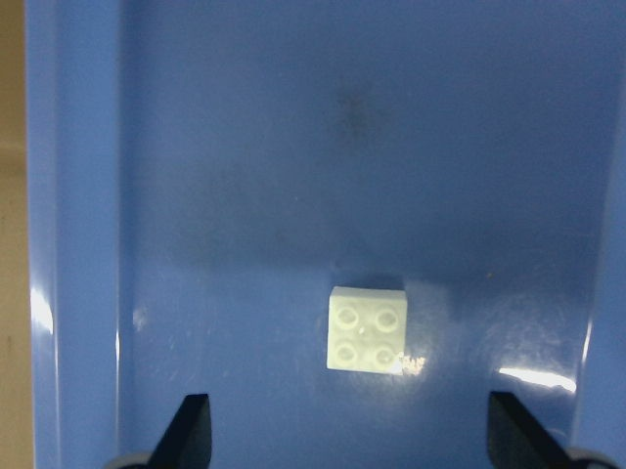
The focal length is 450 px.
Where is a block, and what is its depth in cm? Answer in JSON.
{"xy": [366, 318], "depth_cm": 19.3}
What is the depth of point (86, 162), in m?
0.205
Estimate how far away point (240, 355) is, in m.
0.224
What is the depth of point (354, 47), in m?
0.199
